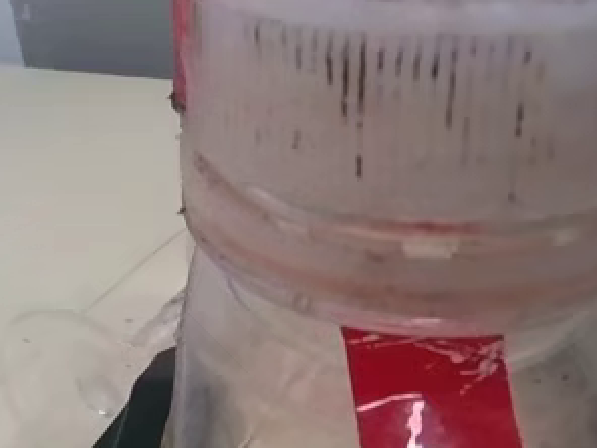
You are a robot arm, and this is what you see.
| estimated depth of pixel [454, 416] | 0.058 m |
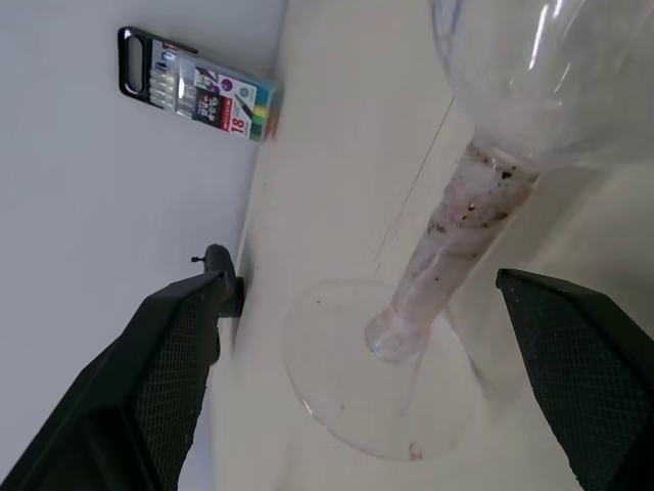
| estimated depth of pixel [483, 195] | 0.096 m |
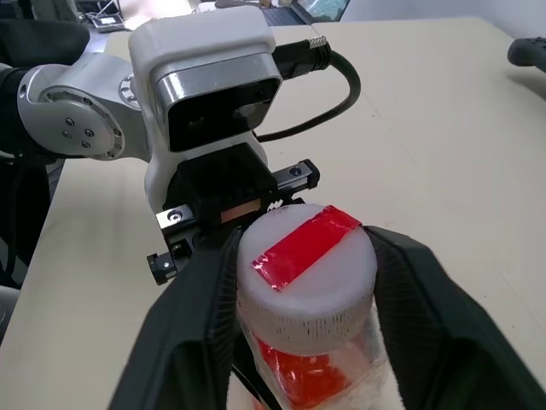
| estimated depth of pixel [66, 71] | 0.216 m |
